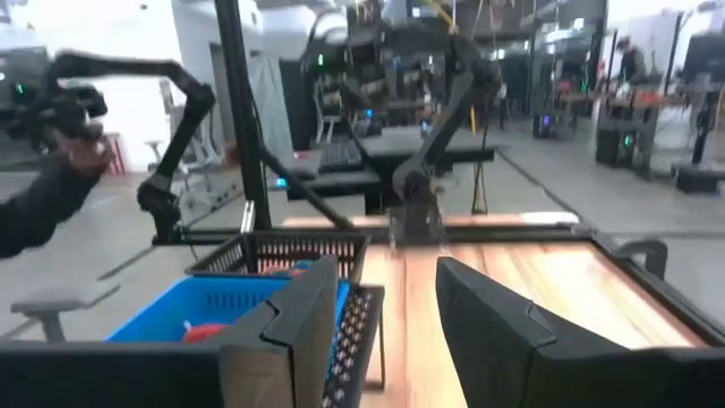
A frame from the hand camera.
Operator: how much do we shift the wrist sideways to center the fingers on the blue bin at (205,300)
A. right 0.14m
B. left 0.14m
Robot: B
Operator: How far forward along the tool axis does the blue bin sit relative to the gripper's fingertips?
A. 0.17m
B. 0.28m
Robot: A
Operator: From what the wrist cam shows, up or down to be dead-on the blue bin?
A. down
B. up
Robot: A
